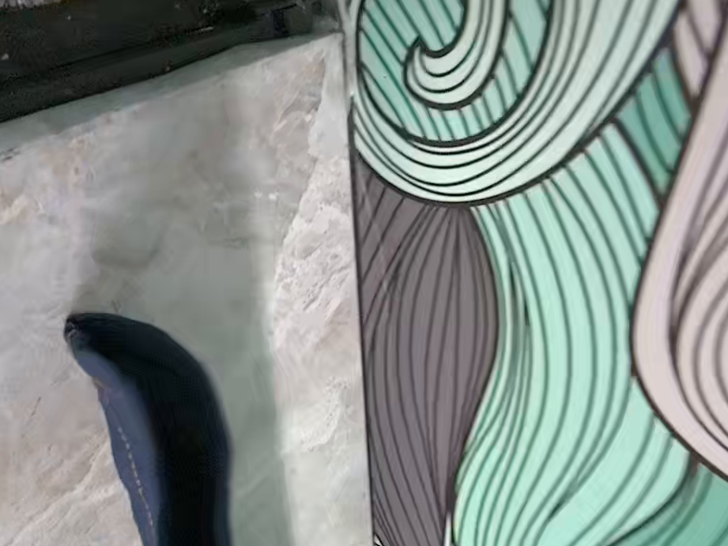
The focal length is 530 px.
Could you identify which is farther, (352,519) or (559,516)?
(352,519)

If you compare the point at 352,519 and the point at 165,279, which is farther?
the point at 352,519

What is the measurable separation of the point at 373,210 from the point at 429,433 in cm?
16.4

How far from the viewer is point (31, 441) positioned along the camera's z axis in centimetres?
17.3

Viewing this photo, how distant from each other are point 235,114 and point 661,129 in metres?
0.179

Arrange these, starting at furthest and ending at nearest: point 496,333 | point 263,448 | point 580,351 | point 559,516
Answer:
point 559,516
point 496,333
point 580,351
point 263,448

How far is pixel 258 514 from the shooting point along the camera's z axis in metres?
0.301

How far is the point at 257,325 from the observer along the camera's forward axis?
271 mm

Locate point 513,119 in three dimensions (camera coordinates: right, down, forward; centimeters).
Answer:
(6.7, -6.7, 29.6)

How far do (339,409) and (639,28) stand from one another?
0.233 meters

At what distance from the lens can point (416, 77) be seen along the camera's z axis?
1.025 feet

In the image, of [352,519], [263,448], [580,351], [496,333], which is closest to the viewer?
[263,448]

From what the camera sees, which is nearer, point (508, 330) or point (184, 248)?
point (184, 248)

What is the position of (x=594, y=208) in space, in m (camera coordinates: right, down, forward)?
(0.104, -0.025, 0.293)

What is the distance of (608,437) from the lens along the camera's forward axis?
0.336m

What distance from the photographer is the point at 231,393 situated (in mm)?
264

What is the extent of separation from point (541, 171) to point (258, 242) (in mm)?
143

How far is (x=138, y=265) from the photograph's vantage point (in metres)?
0.204

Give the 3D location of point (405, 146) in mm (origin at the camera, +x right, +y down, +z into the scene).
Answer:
(19, -65, 329)

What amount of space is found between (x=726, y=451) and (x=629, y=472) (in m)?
0.049

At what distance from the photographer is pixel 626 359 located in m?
0.314

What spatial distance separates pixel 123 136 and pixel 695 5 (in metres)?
0.217

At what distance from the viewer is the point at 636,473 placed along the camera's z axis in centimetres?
33.7
